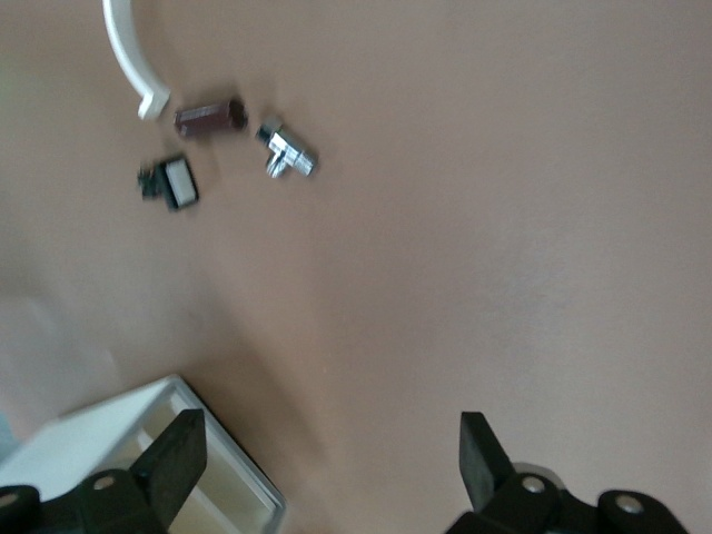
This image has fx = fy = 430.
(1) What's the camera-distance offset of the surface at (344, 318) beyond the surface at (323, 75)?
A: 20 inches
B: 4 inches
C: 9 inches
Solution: B
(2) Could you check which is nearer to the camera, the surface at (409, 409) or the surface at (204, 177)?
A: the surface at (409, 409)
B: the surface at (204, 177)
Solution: B
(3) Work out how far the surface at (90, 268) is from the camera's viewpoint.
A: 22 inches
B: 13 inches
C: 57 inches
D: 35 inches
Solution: A
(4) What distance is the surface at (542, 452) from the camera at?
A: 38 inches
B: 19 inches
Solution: B
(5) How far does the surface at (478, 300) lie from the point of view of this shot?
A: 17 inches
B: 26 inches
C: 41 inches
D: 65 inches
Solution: A
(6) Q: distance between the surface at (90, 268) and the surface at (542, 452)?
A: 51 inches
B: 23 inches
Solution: B
